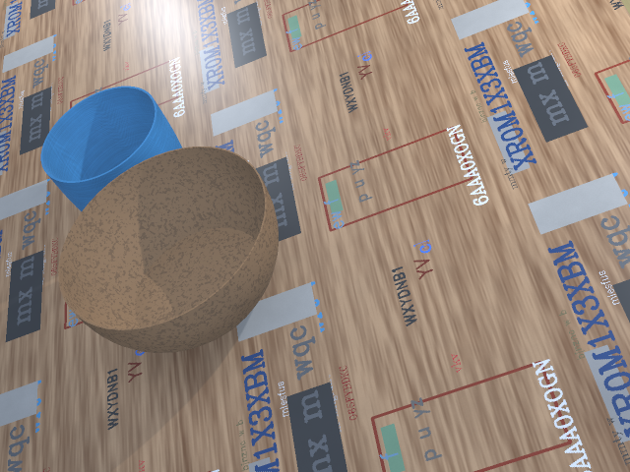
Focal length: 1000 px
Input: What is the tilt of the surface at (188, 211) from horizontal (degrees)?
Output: 55
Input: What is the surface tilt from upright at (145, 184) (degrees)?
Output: 8
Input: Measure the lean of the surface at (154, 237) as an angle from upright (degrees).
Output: 37
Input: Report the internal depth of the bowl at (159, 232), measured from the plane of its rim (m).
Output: 0.07
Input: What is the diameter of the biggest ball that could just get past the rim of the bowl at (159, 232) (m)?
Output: 0.17
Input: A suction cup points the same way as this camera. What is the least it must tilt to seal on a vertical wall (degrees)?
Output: 46
